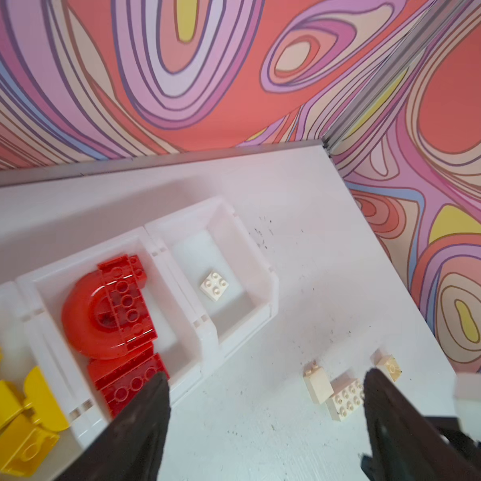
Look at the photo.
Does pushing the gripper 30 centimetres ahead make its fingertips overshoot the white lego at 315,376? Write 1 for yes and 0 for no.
1
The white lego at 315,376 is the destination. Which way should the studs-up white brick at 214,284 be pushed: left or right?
right
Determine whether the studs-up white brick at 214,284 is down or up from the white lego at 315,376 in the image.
up
